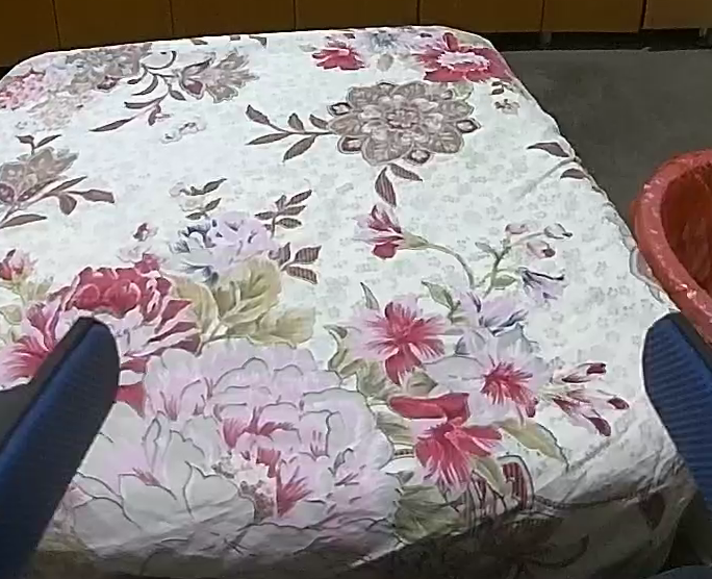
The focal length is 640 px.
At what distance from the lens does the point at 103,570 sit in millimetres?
269

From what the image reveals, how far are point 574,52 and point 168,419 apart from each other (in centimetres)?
201.6

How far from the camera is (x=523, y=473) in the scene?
0.275m

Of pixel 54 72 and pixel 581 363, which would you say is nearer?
pixel 581 363

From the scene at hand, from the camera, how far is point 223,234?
1.317 ft

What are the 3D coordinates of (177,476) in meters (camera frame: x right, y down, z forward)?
(-0.080, 0.088, 0.277)

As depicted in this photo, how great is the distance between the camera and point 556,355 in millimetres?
313

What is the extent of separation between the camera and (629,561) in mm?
310

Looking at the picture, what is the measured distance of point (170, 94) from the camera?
569 millimetres

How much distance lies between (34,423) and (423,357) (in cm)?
24.5

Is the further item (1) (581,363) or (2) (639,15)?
(2) (639,15)

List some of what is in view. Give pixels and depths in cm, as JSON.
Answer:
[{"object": "table", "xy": [284, 198], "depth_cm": 42.9}]

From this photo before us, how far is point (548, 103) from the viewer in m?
1.647

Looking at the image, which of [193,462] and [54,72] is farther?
[54,72]

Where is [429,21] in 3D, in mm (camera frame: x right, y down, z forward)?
(225, -815, 1827)

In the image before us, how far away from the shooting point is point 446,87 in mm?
561

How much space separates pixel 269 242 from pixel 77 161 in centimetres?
20.7

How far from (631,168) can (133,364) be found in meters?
1.363
